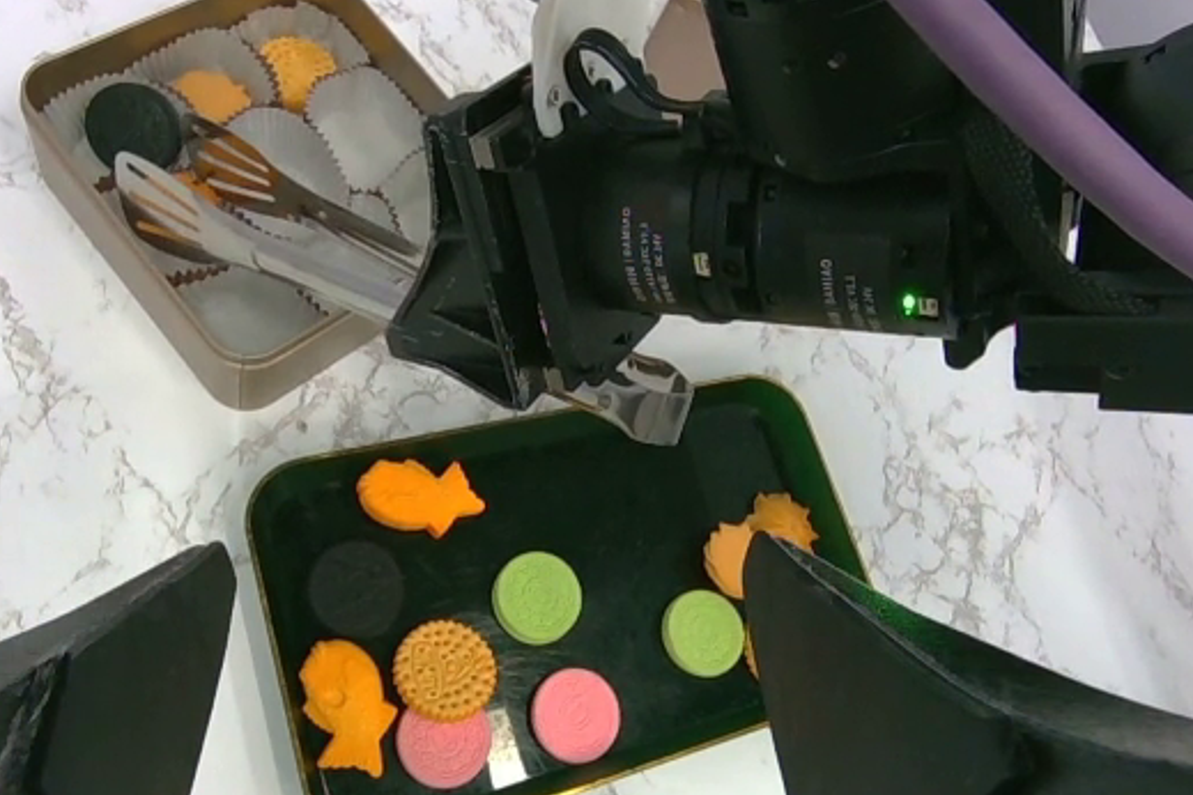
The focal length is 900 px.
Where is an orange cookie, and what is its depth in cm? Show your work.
Location: (442, 665)
Endpoints: (394, 670), (497, 670)
Apparent size = 497 - 394 = 103 px
Actual size ~ 4.8 cm
Distance = focal length * actual size / apparent size = 900 * 4.8 / 103 = 41.9 cm
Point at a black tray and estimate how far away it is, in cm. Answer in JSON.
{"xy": [626, 511], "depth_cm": 48.4}
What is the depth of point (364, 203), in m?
0.48
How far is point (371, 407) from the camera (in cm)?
46.9
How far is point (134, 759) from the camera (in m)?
0.11
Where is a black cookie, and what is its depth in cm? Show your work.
Location: (355, 587)
Endpoints: (356, 541), (356, 637)
Apparent size = 637 - 541 = 96 px
Actual size ~ 4.5 cm
Distance = focal length * actual size / apparent size = 900 * 4.5 / 96 = 42.2 cm
